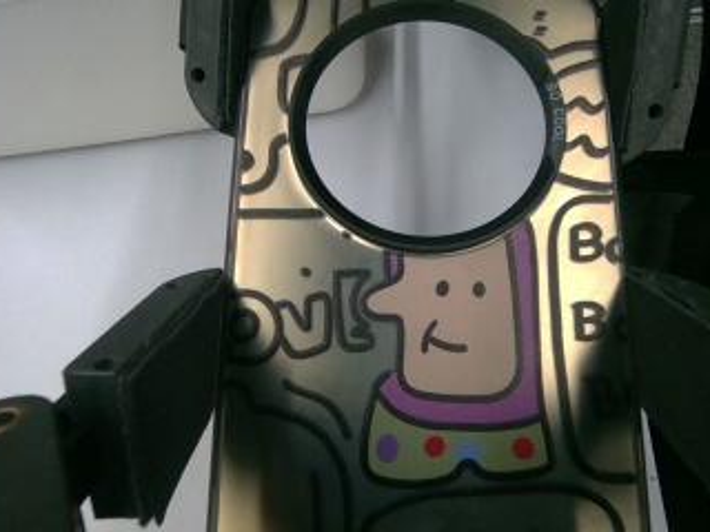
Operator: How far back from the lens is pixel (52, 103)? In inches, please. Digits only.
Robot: 9.7
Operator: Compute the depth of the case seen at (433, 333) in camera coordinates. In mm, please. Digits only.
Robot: 84
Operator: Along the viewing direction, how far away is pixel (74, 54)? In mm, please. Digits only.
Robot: 216
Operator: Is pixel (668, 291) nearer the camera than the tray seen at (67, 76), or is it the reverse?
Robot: pixel (668, 291)
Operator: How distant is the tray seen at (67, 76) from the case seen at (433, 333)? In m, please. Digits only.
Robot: 0.230
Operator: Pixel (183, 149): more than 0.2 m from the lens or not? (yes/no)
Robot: Yes.
